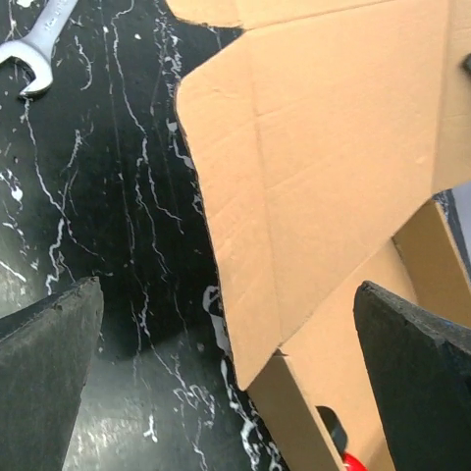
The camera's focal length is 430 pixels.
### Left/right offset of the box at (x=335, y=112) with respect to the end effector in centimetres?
right by 6.3 centimetres

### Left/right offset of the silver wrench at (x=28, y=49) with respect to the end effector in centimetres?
left by 12.5 centimetres

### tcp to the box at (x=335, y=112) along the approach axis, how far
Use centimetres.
13.9 centimetres

